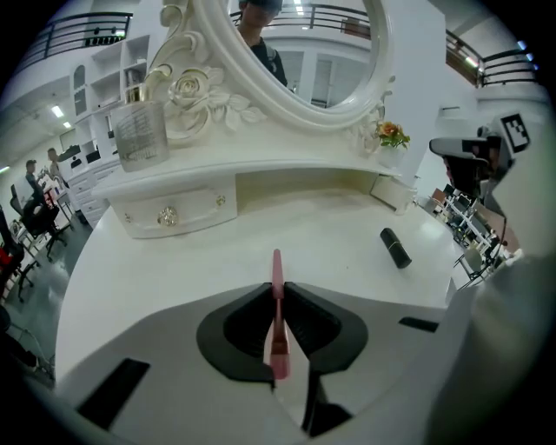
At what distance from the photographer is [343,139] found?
0.316m

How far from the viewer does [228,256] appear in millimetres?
149

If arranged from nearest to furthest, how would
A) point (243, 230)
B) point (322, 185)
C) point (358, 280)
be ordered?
point (358, 280), point (243, 230), point (322, 185)

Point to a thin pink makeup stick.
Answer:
(276,271)

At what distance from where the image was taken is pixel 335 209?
0.261 meters

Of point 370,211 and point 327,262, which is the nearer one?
point 327,262

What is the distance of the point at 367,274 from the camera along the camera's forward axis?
146mm

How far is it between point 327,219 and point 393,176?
0.293 metres

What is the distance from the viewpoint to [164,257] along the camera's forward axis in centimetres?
13.1

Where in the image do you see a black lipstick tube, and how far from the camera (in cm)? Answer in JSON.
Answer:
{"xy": [395, 247], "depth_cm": 16.7}

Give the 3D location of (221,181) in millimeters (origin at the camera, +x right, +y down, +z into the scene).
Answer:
(-67, -48, 148)

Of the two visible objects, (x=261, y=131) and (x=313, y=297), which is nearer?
(x=313, y=297)

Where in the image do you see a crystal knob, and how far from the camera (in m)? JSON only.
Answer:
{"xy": [165, 217], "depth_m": 0.132}

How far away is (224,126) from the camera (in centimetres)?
19.6

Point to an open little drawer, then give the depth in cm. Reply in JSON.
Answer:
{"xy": [393, 189], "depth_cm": 28.2}

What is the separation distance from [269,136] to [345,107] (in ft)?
0.755

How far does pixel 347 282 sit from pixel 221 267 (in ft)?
0.483

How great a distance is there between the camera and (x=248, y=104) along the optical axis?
0.617 feet

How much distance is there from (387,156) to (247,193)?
0.443m

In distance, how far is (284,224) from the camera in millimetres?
204

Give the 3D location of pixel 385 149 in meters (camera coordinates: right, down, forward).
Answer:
(0.348, -0.226, 0.317)

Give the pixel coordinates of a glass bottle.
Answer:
(140, 132)
